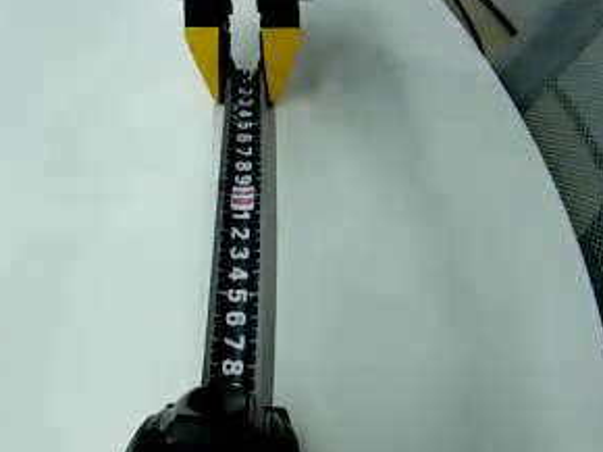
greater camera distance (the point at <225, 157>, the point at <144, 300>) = the point at <225, 157>
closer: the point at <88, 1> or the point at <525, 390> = the point at <525, 390>
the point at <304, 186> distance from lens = 23.1 cm
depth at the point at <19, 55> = 31.9 cm
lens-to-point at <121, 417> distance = 15.6 cm
